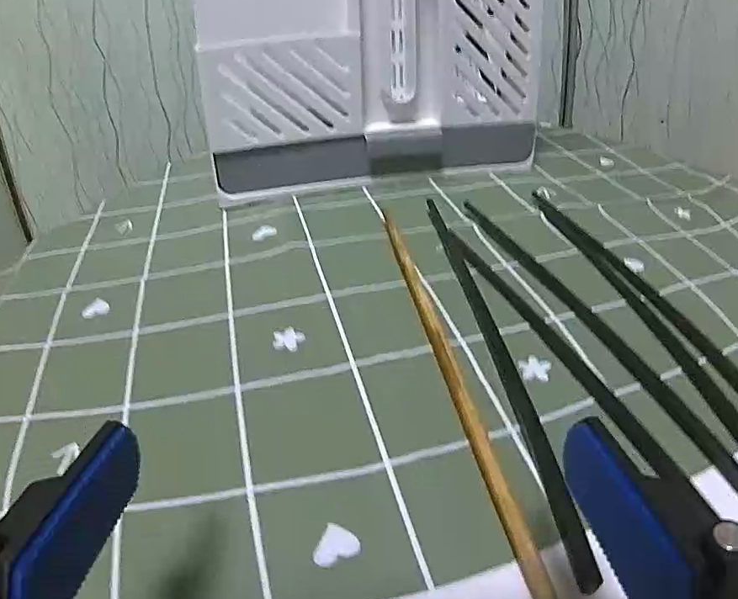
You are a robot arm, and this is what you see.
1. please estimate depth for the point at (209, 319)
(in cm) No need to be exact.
It's roughly 24cm from the lens.
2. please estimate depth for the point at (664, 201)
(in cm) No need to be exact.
It's roughly 34cm from the lens.
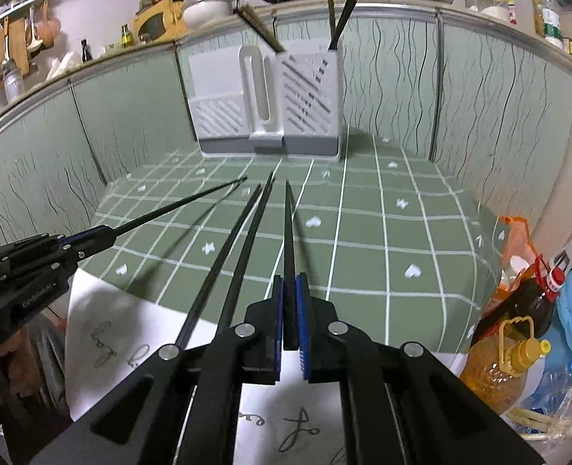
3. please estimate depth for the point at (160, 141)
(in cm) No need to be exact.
It's roughly 81cm from the lens.
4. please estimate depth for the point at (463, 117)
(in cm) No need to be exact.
It's roughly 43cm from the lens.
